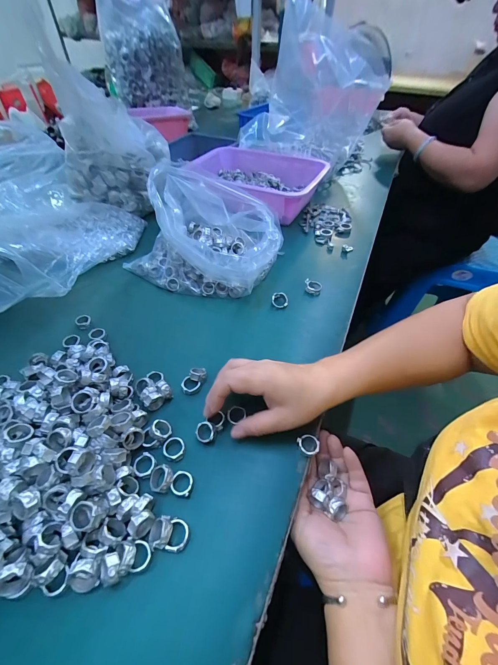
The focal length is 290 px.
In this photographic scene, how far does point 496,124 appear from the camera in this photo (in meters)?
0.622

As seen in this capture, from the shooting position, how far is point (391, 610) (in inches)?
8.50

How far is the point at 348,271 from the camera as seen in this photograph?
1.703ft

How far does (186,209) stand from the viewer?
0.558 metres

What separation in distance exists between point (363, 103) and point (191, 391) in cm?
100.2

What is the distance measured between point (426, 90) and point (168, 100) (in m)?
1.210

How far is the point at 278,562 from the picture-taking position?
9.38 inches

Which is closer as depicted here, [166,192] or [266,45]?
[166,192]

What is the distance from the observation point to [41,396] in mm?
298

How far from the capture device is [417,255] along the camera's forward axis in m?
1.042

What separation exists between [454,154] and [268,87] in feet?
2.632

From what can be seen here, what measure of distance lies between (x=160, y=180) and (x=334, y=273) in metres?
0.326

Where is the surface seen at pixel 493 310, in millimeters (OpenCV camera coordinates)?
(223, -20, 263)

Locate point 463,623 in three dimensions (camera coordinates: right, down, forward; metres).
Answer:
(0.110, 0.148, 0.147)

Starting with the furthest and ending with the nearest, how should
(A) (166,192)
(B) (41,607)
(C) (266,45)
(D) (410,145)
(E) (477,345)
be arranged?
1. (C) (266,45)
2. (D) (410,145)
3. (A) (166,192)
4. (E) (477,345)
5. (B) (41,607)

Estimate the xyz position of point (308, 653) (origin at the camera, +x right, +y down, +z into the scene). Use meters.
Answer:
(0.068, 0.366, 0.328)

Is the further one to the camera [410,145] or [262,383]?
[410,145]

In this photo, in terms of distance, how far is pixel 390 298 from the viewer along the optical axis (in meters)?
1.161

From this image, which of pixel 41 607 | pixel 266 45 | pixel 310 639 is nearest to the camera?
pixel 41 607

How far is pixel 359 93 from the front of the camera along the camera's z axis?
2.600 ft

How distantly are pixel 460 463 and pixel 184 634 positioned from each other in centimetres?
23.4

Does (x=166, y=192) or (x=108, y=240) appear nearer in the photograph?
(x=166, y=192)

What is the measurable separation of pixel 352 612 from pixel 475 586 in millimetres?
105
